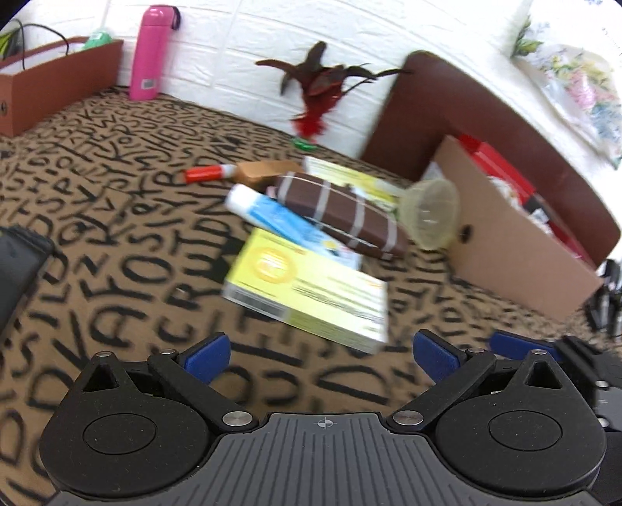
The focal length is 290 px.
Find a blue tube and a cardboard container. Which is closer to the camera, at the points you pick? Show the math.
Blue tube: pixel (271, 215), depth ≈ 25.5 cm
Cardboard container: pixel (517, 249), depth ≈ 30.2 cm
Compare the depths: 25.5 < 30.2
Closer to the camera: blue tube
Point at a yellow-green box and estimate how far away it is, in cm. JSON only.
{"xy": [311, 292], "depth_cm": 21.0}
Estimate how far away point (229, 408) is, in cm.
6.2
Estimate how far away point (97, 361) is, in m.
0.071
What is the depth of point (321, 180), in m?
0.304
